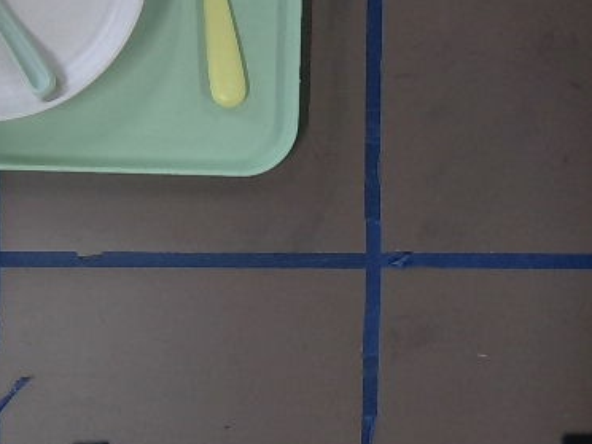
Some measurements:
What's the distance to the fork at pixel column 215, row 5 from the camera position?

Around 45.5 centimeters.

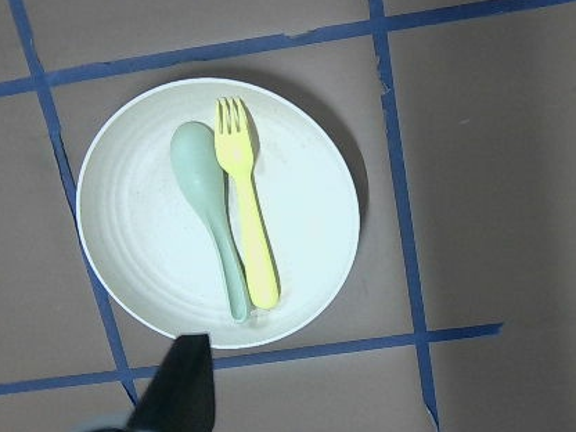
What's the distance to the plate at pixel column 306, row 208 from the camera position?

Around 46.9 centimeters.

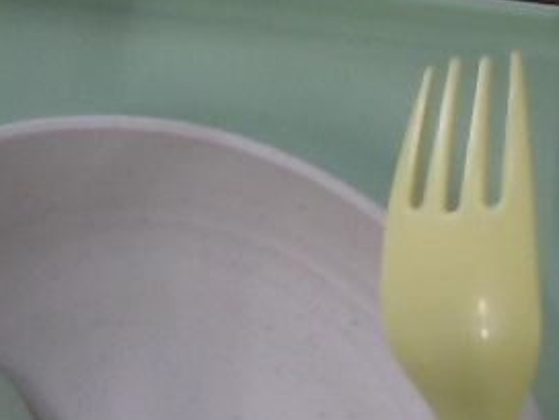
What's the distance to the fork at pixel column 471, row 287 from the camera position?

Around 16.4 centimeters.

